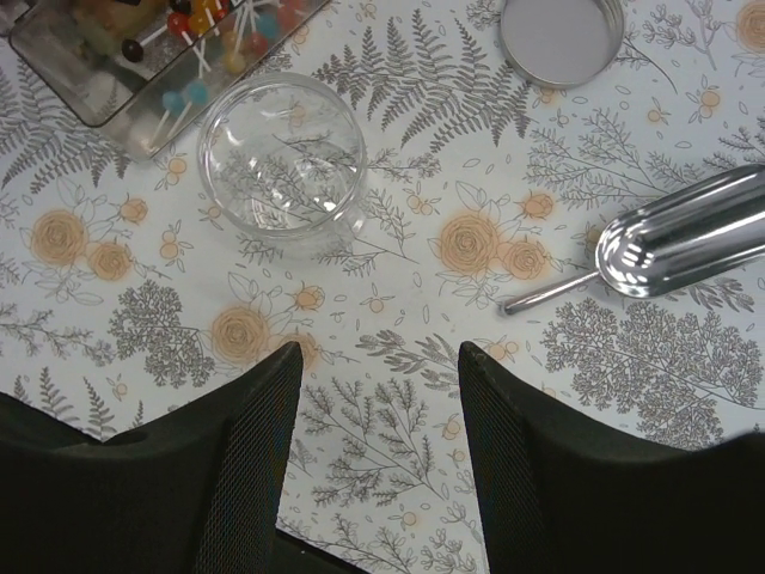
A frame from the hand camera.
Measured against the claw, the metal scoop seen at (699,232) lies right.
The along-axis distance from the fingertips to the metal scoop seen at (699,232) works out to 12.9 cm.
